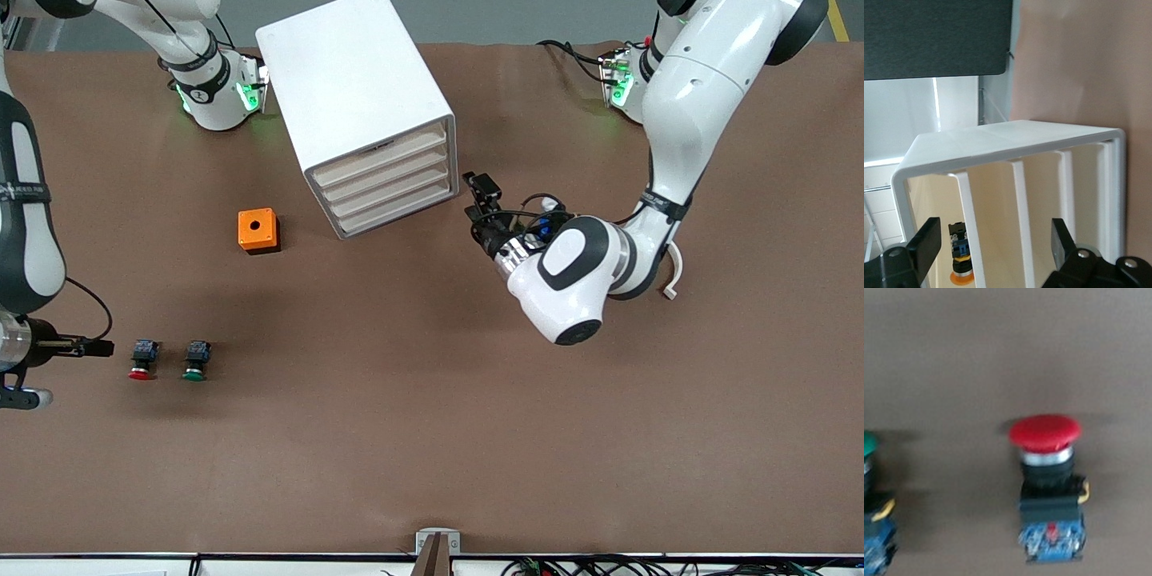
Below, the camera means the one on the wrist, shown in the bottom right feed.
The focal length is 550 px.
- Report the depth value at pixel (988, 348). In meters, please. Leave out the unit.
= 0.31
- What's the camera's distance to the button at (1047, 474), in meters? Leave out the unit.
= 0.30
- Depth estimate for pixel (967, 301), please. In meters, please. Leave out the unit.
= 0.30
- In this picture, how far from the camera is pixel (1072, 506), in meters? Leave out the unit.
= 0.30
- At what distance from the camera does pixel (946, 363) appear, in meters? Leave out the unit.
= 0.31
- the depth at pixel (1054, 325), in meters? Leave out the unit.
= 0.30
